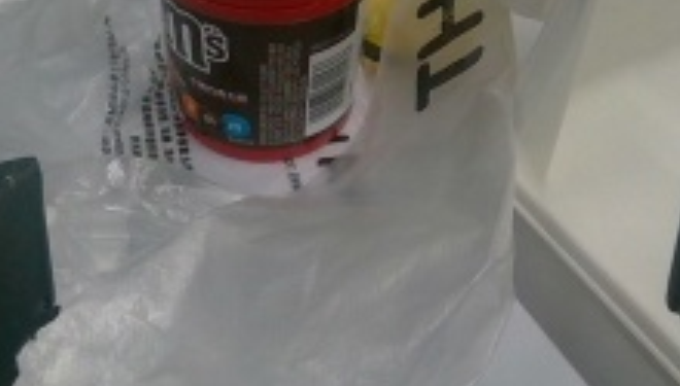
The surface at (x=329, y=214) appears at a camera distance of 172 millimetres.
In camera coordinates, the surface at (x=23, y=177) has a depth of 76 millimetres.
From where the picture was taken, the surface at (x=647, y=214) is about 220 millimetres away.
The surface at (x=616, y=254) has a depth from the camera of 209 millimetres.
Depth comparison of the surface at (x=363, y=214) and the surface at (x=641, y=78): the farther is the surface at (x=641, y=78).
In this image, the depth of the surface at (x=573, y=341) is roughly 186 millimetres.
